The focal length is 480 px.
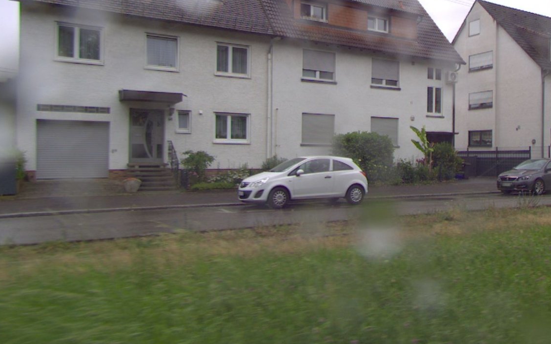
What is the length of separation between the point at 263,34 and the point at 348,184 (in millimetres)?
9768

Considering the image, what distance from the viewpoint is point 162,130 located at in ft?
66.6

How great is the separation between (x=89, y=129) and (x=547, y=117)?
26.8 metres

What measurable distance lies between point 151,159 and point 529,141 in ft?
78.0

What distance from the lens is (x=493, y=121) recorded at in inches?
1270

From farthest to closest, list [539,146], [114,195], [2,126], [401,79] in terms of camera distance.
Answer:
[539,146], [401,79], [2,126], [114,195]

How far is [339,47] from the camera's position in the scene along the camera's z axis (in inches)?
906

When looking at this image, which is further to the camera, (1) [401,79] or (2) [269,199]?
(1) [401,79]

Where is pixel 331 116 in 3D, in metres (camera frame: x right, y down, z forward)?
(2.72, -2.60, 23.08)

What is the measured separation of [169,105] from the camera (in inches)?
784

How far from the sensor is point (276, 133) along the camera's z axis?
21985mm

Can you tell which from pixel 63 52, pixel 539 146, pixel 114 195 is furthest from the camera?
pixel 539 146

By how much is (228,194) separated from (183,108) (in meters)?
6.04

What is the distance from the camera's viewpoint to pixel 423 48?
2466 cm

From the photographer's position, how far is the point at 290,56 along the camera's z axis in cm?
2204

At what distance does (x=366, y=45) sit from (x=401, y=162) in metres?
5.87

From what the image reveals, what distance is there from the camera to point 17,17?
59.4 ft

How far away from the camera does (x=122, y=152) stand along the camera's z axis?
64.3 ft

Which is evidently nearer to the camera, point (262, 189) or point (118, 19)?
point (262, 189)

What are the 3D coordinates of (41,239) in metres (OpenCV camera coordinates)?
(-8.23, 2.30, 18.93)

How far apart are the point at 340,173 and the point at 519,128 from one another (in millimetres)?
21658

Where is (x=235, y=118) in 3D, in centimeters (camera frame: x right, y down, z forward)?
(-168, -230, 2161)

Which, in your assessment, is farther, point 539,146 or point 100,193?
point 539,146
